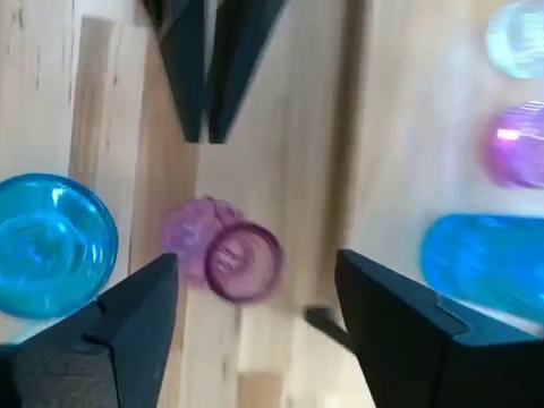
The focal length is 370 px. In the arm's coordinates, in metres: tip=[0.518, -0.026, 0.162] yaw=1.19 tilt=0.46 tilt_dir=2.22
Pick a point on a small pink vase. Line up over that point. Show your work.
Small pink vase: at (230, 255)
Going straight down, the gripper lands at: (217, 251)
Gap right in the image: about 0.006 m
Gap up in the image: about -0.002 m
Image right, in the arm's axes = (cos(yaw), sin(yaw)) = (cos(1.19), sin(1.19)) = (0.372, 0.928)
Image up, in the arm's axes = (-sin(yaw), cos(yaw)) = (-0.928, 0.372)
Move = gap right * image right + gap up * image up = 0.006 * (0.372, 0.928) + (-0.002) * (-0.928, 0.372) = (0.004, 0.005) m
Target = tip + move = (0.518, -0.026) + (0.004, 0.005) = (0.522, -0.021) m
Length of the move = sqrt(0.004^2 + 0.005^2) = 0.006 m
Lined up to begin with (within 0.02 m)? 0.006 < 0.02, so yes
